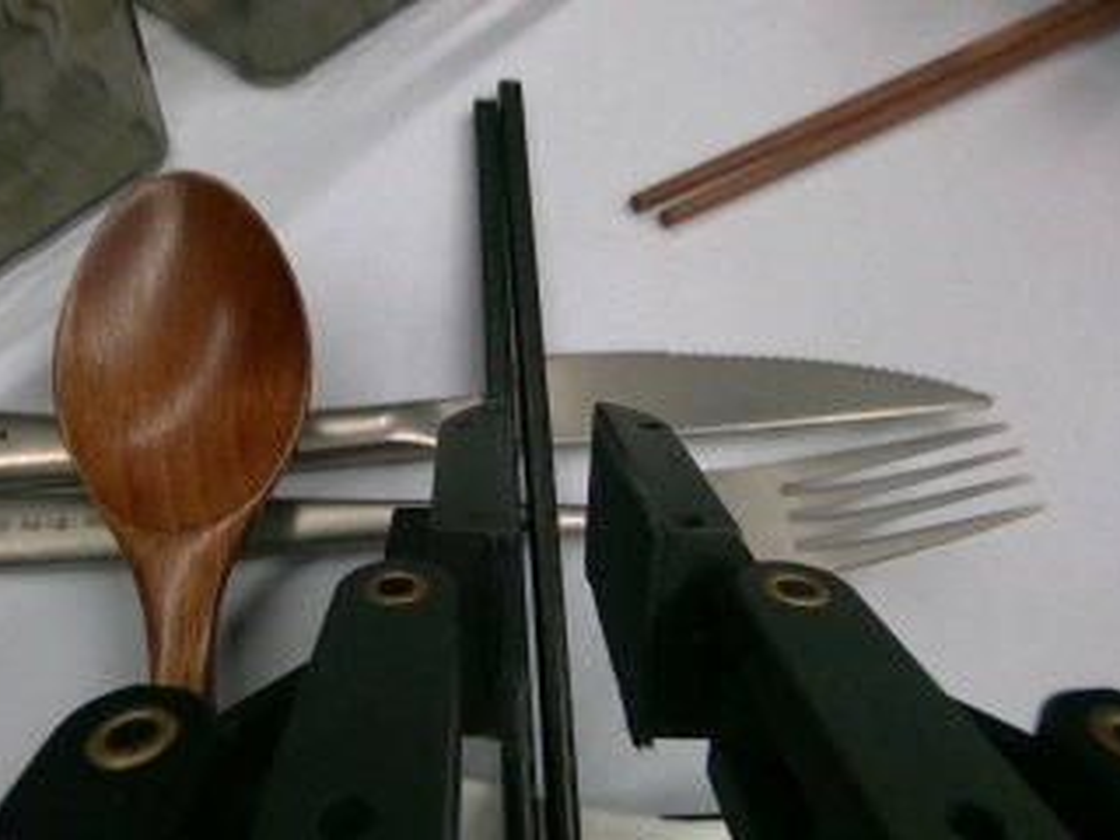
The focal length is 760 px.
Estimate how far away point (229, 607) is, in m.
0.13
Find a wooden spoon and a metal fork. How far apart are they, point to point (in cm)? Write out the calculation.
Wooden spoon: pixel (180, 341), depth ≈ 13.4 cm
Metal fork: pixel (806, 526), depth ≈ 14.8 cm
Gap across the image ≈ 12.2 cm
Depth gap = 14.8 - 13.4 = 1.4 cm
Straight-line distance = sqrt(gap across the image^2 + depth gap^2) = sqrt(12.2^2 + 1.4^2) = 12.3 cm
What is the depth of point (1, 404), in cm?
14.2
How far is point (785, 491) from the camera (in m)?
0.15
